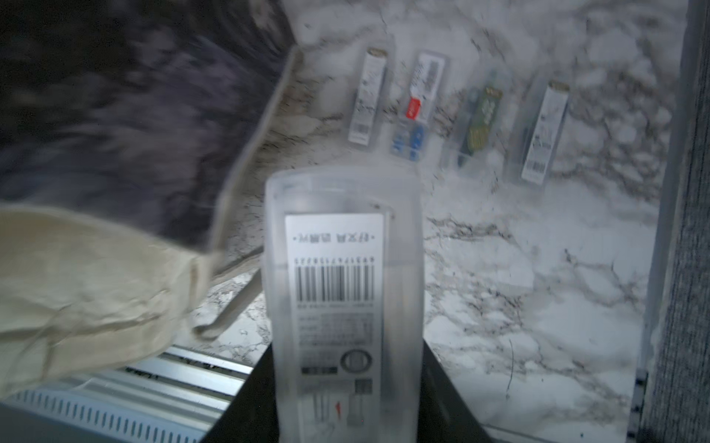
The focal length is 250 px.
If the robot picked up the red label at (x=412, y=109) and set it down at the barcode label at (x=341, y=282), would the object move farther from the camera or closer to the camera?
Closer
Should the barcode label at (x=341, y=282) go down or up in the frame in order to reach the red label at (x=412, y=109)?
Up
